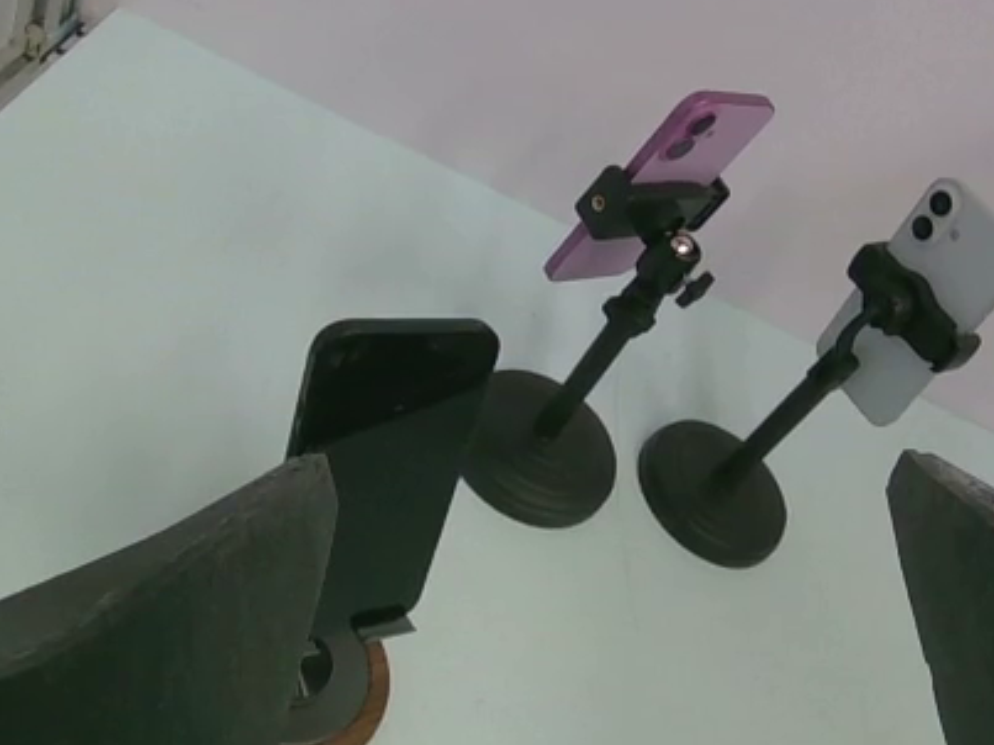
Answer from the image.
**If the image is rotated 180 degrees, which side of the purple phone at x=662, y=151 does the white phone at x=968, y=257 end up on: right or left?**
left

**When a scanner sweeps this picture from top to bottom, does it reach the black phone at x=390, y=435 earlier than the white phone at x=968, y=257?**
no

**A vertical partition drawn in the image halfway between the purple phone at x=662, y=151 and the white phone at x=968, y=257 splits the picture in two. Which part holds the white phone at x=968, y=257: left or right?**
right

